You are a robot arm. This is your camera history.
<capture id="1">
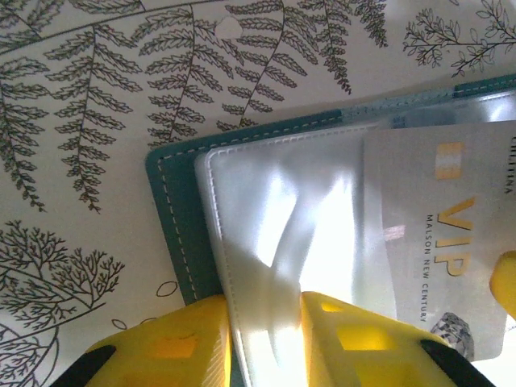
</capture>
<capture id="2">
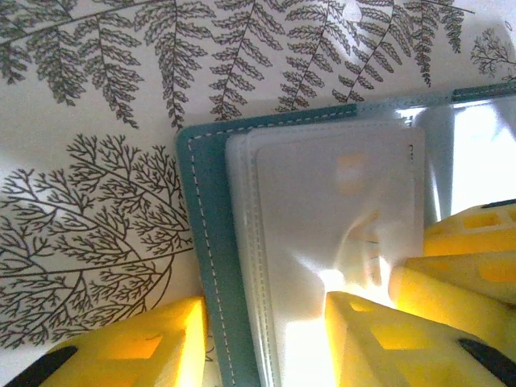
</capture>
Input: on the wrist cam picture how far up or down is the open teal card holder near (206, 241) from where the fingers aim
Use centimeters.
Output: Moving 2.1 cm up aligns it.
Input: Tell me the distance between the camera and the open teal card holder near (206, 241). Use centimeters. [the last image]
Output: Looks like 8.8 cm.
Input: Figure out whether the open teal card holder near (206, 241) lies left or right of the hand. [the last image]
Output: For the open teal card holder near (206, 241), it's left.
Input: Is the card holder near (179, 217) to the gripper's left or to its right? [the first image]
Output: Going by the photo, left.
